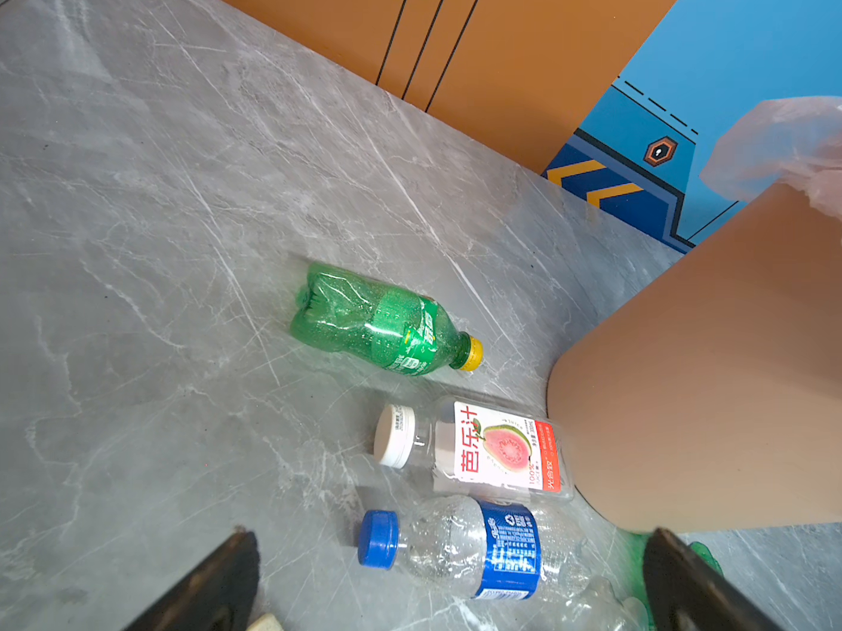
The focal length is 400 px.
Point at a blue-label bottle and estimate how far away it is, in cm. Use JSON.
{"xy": [490, 550], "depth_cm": 25.1}
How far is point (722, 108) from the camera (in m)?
0.556
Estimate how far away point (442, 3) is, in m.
0.466
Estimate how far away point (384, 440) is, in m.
0.281
